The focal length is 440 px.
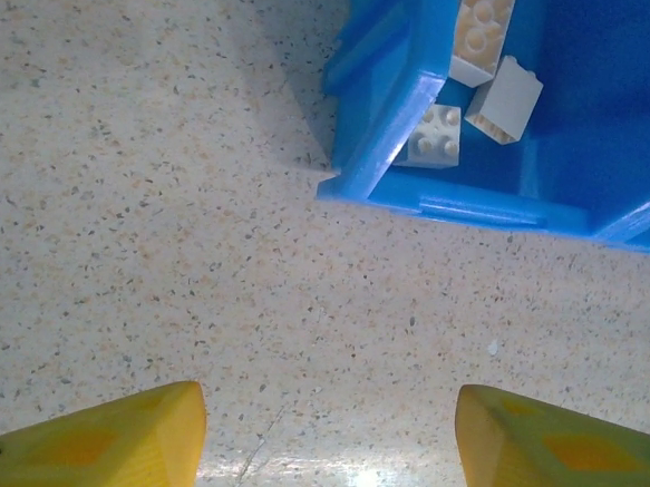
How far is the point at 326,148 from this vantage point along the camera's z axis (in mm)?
237

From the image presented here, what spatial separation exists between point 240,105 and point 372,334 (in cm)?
14.5

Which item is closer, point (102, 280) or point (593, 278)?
point (102, 280)

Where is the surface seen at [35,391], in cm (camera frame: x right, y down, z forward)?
(-13.5, 6.9, 19.8)

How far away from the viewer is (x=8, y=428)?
19.5 centimetres

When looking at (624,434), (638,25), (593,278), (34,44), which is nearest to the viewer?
(624,434)

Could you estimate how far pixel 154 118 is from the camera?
209 mm

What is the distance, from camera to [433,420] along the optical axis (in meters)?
0.267

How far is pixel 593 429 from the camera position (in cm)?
6.9

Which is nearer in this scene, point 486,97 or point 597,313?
point 486,97

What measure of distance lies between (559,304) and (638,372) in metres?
0.097

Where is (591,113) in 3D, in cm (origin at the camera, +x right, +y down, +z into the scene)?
(14.2, -6.9, 23.0)

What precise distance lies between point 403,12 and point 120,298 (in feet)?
0.569

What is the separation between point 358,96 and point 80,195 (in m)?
0.137

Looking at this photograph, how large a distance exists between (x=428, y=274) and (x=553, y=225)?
7.4cm

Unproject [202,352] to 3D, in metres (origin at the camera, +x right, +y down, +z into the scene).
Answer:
(-0.063, 0.056, 0.221)

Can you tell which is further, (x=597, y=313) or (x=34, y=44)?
(x=597, y=313)

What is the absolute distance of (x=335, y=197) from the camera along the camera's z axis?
0.614ft

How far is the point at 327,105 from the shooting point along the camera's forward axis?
23.5 centimetres

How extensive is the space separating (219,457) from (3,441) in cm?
18.2

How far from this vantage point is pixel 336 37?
9.25 inches

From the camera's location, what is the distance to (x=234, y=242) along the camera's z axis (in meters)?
0.224

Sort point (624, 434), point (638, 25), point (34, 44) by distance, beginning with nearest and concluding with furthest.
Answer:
point (624, 434), point (34, 44), point (638, 25)
